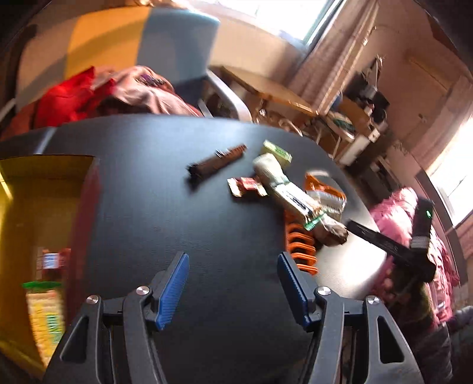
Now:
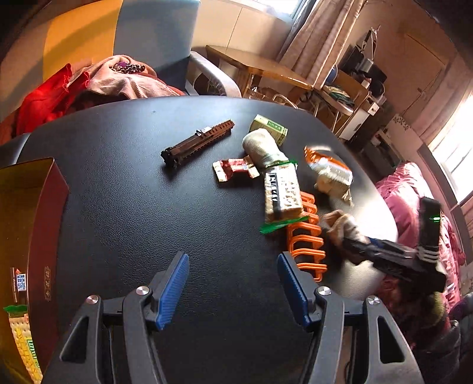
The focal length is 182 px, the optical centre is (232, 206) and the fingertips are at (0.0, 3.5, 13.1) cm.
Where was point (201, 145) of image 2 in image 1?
[219, 164]
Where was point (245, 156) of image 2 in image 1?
[255, 176]
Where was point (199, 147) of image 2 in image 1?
[218, 165]
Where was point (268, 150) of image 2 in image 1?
[275, 173]
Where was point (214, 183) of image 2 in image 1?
[229, 197]
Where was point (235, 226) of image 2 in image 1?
[244, 236]
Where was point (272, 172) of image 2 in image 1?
[278, 191]
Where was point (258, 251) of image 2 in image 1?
[262, 259]
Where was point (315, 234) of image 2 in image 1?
[309, 243]
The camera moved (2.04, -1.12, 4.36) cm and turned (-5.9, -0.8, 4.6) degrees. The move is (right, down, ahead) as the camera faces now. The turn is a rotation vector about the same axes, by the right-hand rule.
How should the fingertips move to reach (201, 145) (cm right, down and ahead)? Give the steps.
In image 1: (219, 164)
Lens distortion: too large to triangulate
Depth by eye ≈ 27.1 cm
Right of the camera ≈ -4.9 cm
Down from the camera ≈ -9.5 cm
Offset = (right, down, depth) - fingertips = (-4.9, -9.5, 27.1) - (0.0, 3.5, 13.1) = (-4.9, -13.0, 14.0) cm
Between the fingers? no
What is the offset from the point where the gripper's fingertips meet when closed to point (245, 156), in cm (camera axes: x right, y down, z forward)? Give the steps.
In image 1: (255, 176)
Lens distortion: small
Corrected for the turn = (255, 176) rotated by (5.9, 0.8, -4.6) degrees = (255, 154)
Disparity in x = 255 - 245 = 10 px
Pixels from centre = 255 - 232 = 23 px
Depth = (focal length * move right - pixels from centre * move ahead) / disparity = (182 * 2.04 - 23 * 4.36) / 10 = (371.28 - 100.28) / 10 = 271 / 10 = 27.1 cm
Right of the camera ≈ 2.0 cm
Down from the camera ≈ -7.6 cm
Offset = (right, down, depth) - fingertips = (2.0, -7.6, 27.1) - (0.0, 3.5, 13.1) = (2.0, -11.1, 14.0) cm
Between the fingers? no
